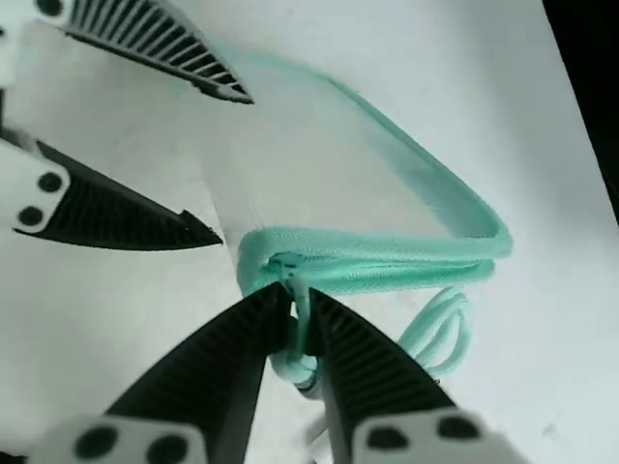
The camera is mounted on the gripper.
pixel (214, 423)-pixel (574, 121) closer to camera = Pixel (214, 423).
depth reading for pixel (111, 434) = 7.3 cm.
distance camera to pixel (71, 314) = 26.9 cm.
